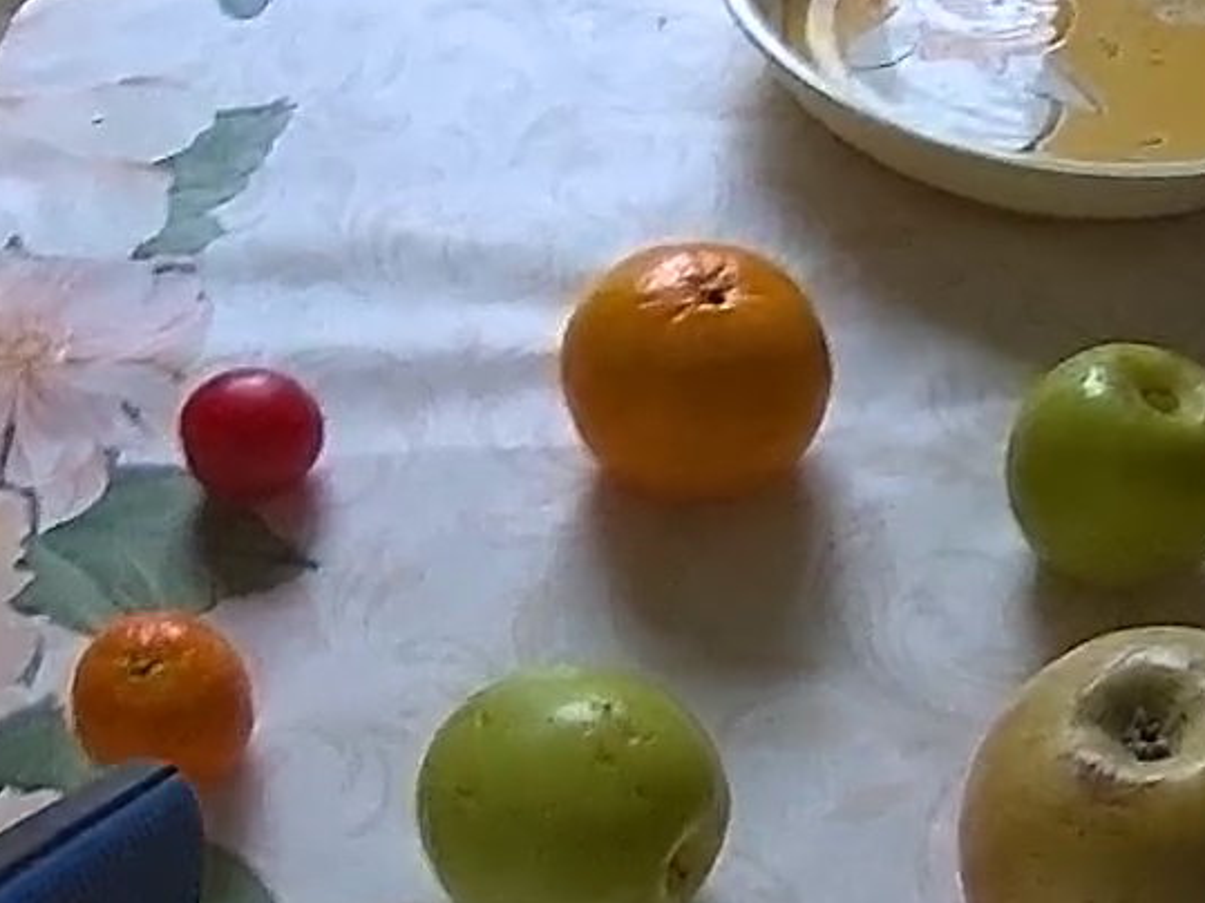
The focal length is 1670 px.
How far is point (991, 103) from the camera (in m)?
0.44
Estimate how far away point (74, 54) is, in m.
0.47
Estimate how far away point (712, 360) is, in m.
0.33
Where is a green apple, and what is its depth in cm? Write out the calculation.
Location: (575, 808)
Opposite edges: (420, 833), (730, 788)
Apparent span = √((730 − 420)² + (833 − 788)²) = 313 px
Actual span ≈ 5.2 cm
Depth = focal length × actual span / apparent span = 1670 × 5.2 / 313 = 27.7 cm
